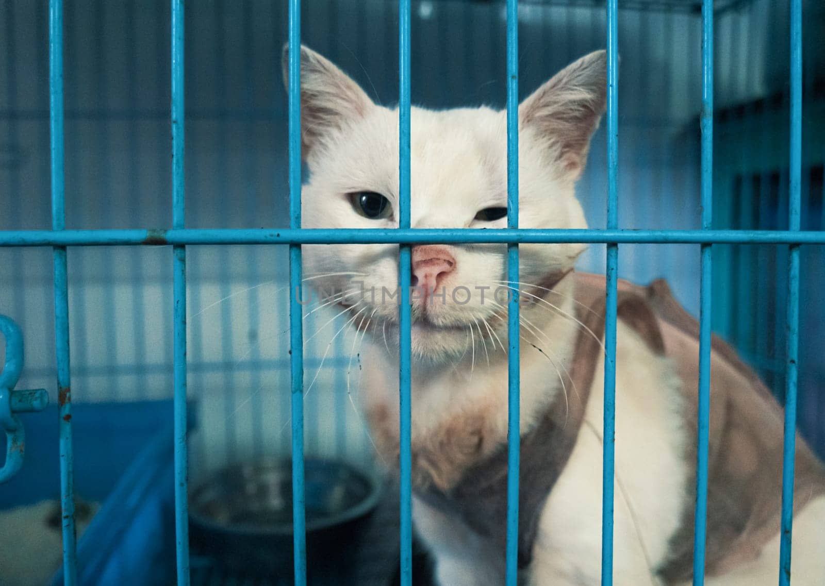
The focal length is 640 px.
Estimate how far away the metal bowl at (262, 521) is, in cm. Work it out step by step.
Opposite edges: (188, 502), (375, 502)
Actual size ≈ 9.0 cm
Size in pixels = 375 − 188 = 187 px
Depth = focal length × actual size / size in pixels = 640 × 9.0 / 187 = 30.8 cm
